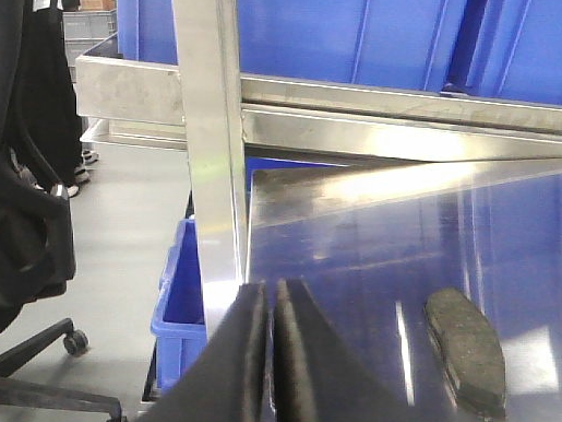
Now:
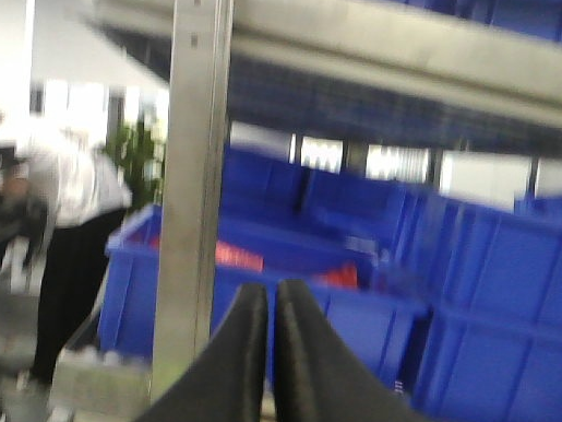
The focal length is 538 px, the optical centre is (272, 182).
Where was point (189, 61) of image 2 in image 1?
out of view
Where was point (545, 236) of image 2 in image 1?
out of view
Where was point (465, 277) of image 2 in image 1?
out of view
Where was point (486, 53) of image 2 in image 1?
out of view
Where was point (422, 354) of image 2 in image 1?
[480, 28]
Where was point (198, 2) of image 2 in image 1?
out of view
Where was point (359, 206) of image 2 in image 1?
out of view
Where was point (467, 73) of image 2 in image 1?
out of view
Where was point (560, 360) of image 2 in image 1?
out of view
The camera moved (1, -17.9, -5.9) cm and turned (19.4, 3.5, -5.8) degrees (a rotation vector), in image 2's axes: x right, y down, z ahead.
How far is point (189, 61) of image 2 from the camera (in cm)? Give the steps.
Match in image 1: out of view, so can't triangulate
Depth by eye ≈ 62.0 cm
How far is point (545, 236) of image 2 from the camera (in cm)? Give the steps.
Match in image 1: out of view, so can't triangulate
Depth by eye ≈ 75.8 cm
